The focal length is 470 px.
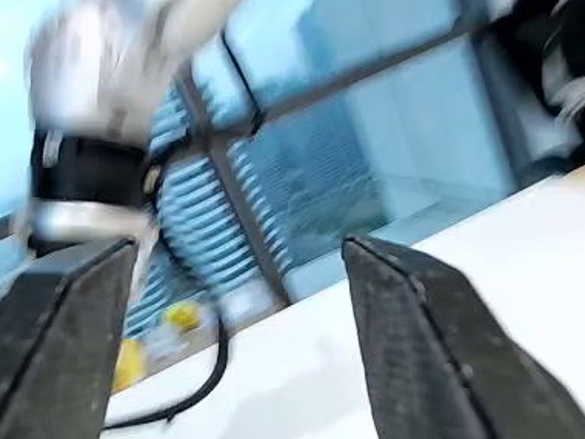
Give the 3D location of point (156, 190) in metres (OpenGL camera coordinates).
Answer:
(-0.081, 0.017, -0.271)

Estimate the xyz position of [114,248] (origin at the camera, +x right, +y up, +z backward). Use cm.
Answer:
(-3.5, -0.6, -8.8)

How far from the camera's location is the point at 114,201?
9.86 inches

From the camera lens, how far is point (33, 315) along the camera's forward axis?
60 mm

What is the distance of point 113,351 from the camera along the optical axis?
87 mm

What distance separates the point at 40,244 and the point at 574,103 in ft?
3.767

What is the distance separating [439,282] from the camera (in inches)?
2.81

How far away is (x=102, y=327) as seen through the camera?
8.0cm

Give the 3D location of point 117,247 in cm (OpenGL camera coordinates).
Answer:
(-3.5, -0.6, -9.0)

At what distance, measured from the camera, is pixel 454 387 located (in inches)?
2.32

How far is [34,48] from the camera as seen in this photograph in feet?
0.796

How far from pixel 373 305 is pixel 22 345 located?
57mm

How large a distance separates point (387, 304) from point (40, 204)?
0.731ft

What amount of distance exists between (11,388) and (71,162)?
0.213 m

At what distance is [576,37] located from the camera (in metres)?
1.070

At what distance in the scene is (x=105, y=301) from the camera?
8.1 centimetres
